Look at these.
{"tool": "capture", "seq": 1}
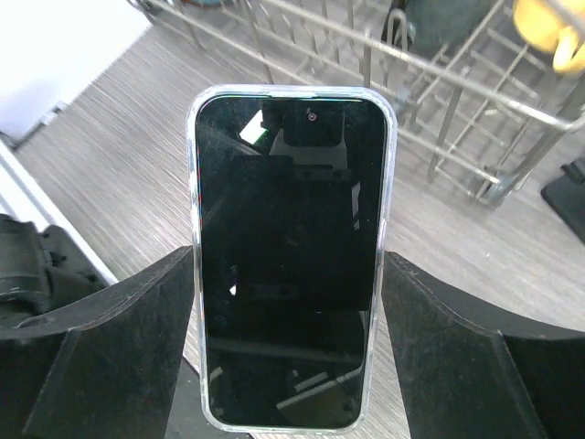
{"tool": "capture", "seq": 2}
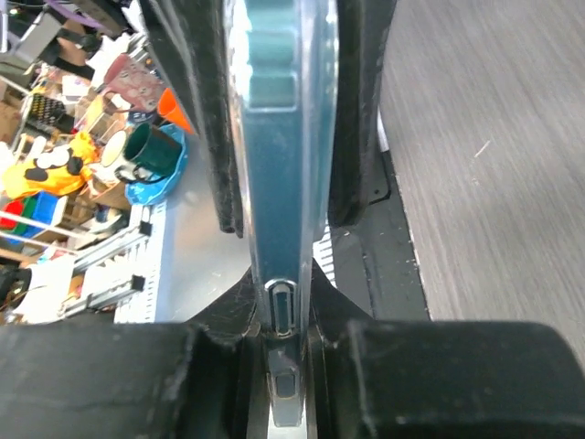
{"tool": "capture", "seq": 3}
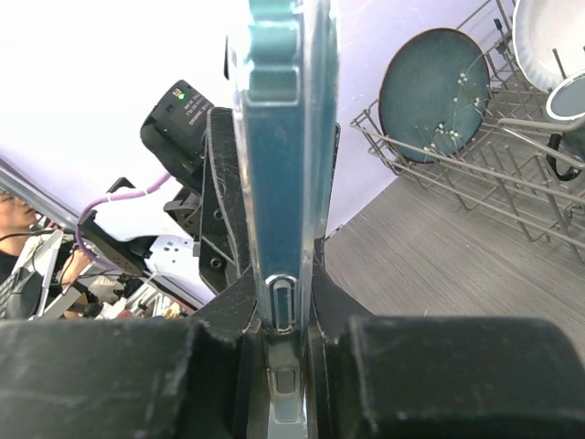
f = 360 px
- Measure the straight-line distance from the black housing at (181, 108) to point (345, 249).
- Around 51.1 centimetres.
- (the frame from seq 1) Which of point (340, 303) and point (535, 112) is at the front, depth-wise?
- Point (340, 303).
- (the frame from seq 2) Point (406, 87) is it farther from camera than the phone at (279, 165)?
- Yes.
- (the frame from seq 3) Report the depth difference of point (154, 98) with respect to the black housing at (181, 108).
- Around 38.0 centimetres.
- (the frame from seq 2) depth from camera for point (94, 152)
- Around 252.8 centimetres.
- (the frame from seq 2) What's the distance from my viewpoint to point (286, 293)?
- Around 8.0 centimetres.
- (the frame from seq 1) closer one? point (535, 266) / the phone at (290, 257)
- The phone at (290, 257).
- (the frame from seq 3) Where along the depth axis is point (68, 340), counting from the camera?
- Around 3.2 centimetres.
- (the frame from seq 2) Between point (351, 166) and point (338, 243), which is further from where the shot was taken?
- Point (338, 243).
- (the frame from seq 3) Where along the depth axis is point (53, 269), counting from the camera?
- Around 64.1 centimetres.
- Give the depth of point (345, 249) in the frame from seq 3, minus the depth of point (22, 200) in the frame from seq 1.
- 29.1 centimetres.
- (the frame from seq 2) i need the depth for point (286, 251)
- Around 7.1 centimetres.
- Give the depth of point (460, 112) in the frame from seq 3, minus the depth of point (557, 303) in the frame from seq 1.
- 32.7 centimetres.
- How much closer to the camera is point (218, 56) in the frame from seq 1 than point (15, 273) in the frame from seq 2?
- 35.1 centimetres.
